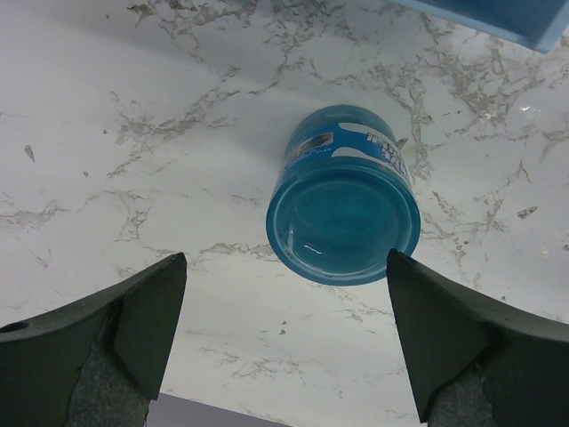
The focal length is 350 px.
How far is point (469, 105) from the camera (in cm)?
17.6
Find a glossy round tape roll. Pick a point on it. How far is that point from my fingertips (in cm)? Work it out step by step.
Where the fingertips would meet: pixel (285, 258), depth ≈ 14.9 cm
Glossy round tape roll: pixel (342, 200), depth ≈ 13.7 cm
Forward = object depth − fingertip depth = 13.7 − 14.9 = -1.2 cm
Right of the fingertips ≈ 2.3 cm
Down from the fingertips ≈ -2.4 cm
Distance = √(forward² + right² + down²) = √((-1.2)² + 2.3² + (-2.4)²) = 3.5 cm
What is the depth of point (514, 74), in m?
0.165
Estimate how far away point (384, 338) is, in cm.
29.2
